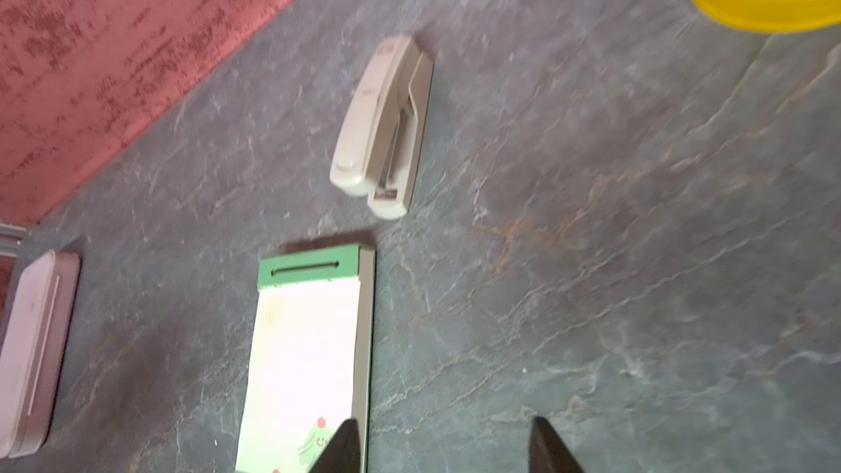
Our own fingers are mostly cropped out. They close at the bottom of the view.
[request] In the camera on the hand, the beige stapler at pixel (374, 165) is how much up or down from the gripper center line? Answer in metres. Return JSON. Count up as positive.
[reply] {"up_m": 0.019}
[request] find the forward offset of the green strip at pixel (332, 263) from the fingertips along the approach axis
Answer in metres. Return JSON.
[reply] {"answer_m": 0.144}
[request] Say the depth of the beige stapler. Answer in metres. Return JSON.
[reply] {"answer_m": 0.216}
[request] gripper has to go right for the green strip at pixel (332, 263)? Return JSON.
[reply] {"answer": false}
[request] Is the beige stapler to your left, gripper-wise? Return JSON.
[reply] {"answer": true}
